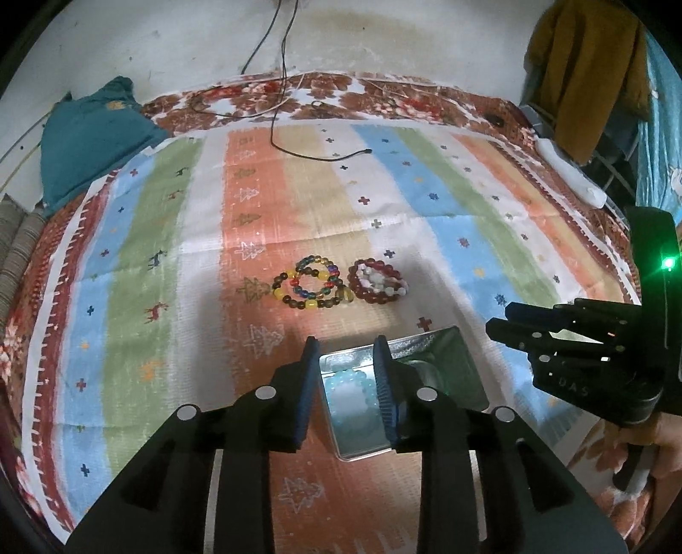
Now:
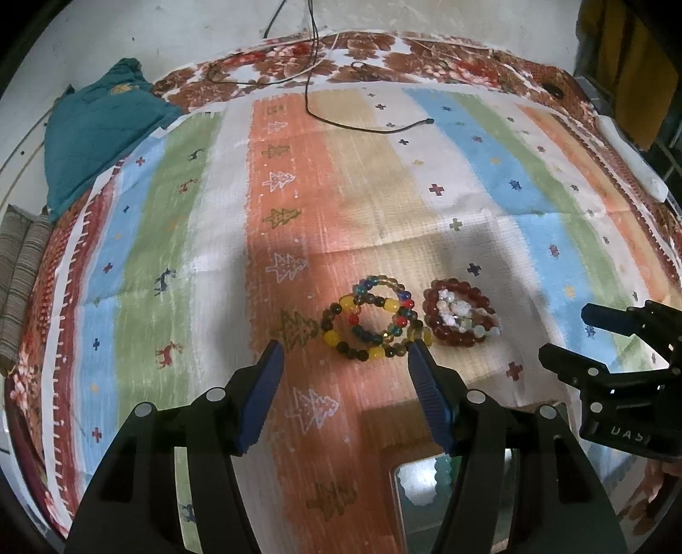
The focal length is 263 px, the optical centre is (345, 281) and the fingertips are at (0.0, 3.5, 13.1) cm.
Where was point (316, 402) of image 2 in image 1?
[266, 335]
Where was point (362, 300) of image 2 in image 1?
[302, 272]
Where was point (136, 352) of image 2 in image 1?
[127, 313]
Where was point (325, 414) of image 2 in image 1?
[272, 343]
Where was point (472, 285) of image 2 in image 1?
[385, 263]
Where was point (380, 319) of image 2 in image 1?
[314, 285]
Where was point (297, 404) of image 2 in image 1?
[252, 336]
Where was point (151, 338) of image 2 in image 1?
[141, 301]
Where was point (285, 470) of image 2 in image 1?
[240, 386]
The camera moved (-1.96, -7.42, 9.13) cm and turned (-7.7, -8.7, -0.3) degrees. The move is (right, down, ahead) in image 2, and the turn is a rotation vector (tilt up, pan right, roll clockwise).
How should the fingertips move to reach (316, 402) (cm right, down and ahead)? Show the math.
Same point in image 1: (266, 335)
Lens distortion: small
With the camera's turn undone = (266, 335) rotated by (7.7, 8.7, 0.3) degrees = (309, 297)
Disparity in y = 297 - 402 = -105 px
Pixels from centre = 297 - 281 = 16 px
Depth = (focal length * move down - pixels from centre * move ahead) / disparity = (263 * (-7.42) - 16 * 9.13) / (-105) = (-1951.46 - 146.08) / (-105) = -2097.54 / (-105) = 20.0 cm
Right of the camera ~ -2.4 cm
Down from the camera ~ 10.1 cm
From the fingertips = (right, down, depth) - fingertips = (-2.4, 10.1, 20.0) - (0.0, 3.5, 13.1) = (-2.4, 6.6, 6.9) cm
Would closing now pinch that exact spot? no
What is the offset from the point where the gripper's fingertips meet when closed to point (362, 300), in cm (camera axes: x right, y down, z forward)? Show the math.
Same point in image 1: (302, 272)
Lens distortion: small
With the camera's turn undone = (302, 272) rotated by (7.7, 8.7, 0.3) degrees = (342, 236)
Disparity in y = 236 - 300 = -64 px
Pixels from centre = 236 - 281 = -45 px
Depth = (focal length * move down - pixels from centre * move ahead) / disparity = (263 * (-7.42) - (-45) * 9.13) / (-64) = (-1951.46 - (-410.85)) / (-64) = -1540.61 / (-64) = 24.1 cm
Right of the camera = (x - centre x) * depth / focal length = (362 - 345) * 24.1 / 263 = 1.6 cm
Down from the camera = (y - centre y) * depth / focal length = (300 - 281) * 24.1 / 263 = 1.7 cm
From the fingertips = (right, down, depth) - fingertips = (1.6, 1.7, 24.1) - (0.0, 3.5, 13.1) = (1.6, -1.8, 11.0) cm
Would closing now pinch that exact spot? no
